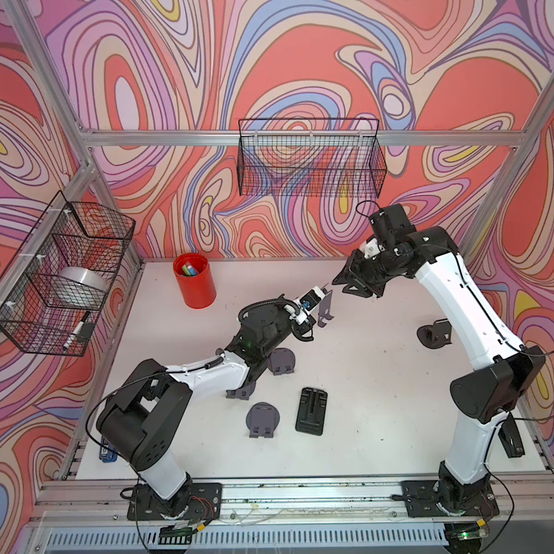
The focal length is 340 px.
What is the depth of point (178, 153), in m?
0.961
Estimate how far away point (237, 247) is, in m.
1.228
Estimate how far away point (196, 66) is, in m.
0.807
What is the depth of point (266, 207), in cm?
111.0
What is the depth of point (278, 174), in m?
1.030
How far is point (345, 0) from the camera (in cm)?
72.6
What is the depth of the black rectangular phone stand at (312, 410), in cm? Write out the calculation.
True size: about 11.3 cm
Opposite edges: (307, 433), (316, 387)
Apparent size = sqrt((316 - 307)^2 + (433 - 387)^2) = 47 px
Depth = focal length * true size / apparent size = 340 * 11.3 / 47 = 81.7 cm
